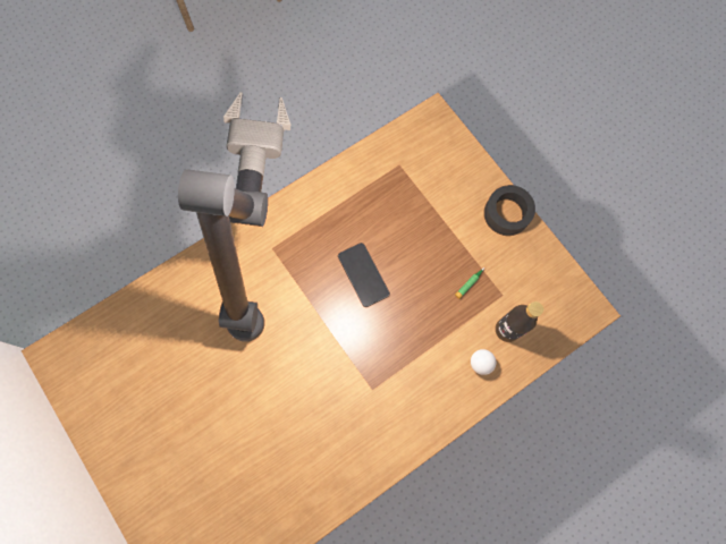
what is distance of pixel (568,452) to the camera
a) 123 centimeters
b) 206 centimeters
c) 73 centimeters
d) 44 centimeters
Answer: b)
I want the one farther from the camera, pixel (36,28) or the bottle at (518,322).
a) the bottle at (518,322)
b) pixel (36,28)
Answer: b)
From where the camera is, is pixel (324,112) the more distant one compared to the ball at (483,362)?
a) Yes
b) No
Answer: a)
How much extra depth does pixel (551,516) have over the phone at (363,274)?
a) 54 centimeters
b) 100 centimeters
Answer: a)
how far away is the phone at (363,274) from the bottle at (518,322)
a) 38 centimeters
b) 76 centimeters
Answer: a)
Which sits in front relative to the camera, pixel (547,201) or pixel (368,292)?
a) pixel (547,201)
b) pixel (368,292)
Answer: b)
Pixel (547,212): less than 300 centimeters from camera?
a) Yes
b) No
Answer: a)
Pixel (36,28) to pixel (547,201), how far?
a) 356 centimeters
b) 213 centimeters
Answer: b)
